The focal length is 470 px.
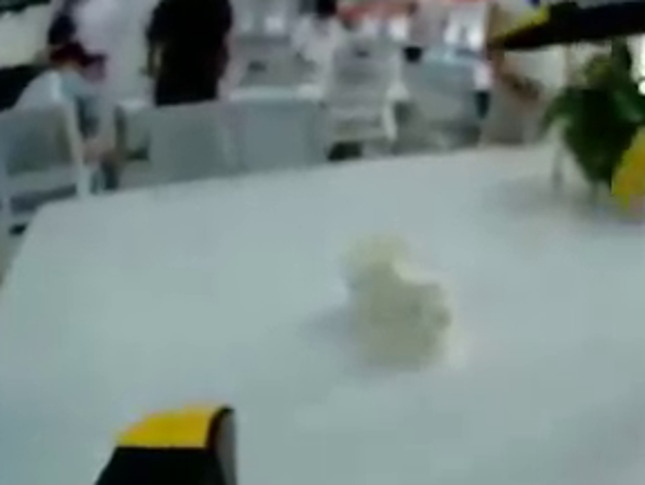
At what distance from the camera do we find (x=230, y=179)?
3.559ft

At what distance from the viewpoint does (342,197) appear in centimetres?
91.9

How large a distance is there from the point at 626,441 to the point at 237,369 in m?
0.34

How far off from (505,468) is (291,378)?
0.657 feet

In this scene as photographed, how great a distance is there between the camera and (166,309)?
1.772ft

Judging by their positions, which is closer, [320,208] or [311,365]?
[311,365]

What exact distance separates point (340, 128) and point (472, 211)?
2.36 m

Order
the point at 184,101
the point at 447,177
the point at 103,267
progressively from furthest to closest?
the point at 184,101
the point at 447,177
the point at 103,267

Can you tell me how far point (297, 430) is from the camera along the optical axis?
35.8cm

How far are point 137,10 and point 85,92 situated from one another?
225.5 centimetres

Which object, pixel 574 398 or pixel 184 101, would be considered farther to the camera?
pixel 184 101

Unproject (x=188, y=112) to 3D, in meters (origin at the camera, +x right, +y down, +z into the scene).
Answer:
(-0.339, -0.295, 1.093)

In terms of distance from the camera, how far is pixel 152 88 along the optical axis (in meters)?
2.37

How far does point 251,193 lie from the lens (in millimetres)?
970

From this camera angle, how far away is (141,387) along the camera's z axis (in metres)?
0.41

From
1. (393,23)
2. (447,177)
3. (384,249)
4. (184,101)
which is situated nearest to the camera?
(384,249)

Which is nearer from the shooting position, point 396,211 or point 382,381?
point 382,381

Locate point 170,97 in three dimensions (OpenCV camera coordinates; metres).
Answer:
(-0.844, -0.719, 2.353)

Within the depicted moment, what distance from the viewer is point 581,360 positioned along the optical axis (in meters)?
0.40

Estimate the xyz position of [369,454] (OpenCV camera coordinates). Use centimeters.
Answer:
(2.5, 15.6, 32.8)

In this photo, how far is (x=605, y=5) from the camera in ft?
0.77

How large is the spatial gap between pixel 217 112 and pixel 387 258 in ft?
2.64

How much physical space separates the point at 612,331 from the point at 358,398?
0.921 ft
